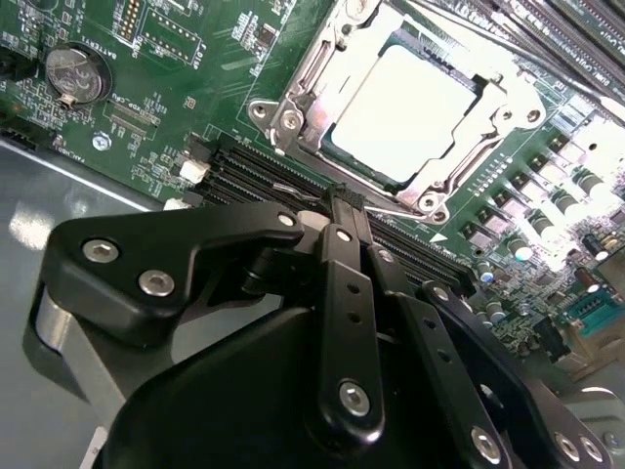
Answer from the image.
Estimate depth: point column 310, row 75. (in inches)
I'd say 6in.
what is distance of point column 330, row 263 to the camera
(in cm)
10cm, roughly.
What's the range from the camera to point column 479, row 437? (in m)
It's 0.07m away.
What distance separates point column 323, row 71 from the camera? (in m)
Looks like 0.14m.
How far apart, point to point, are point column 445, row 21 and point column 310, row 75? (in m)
Around 0.05m.
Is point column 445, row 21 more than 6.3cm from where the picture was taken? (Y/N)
Y.
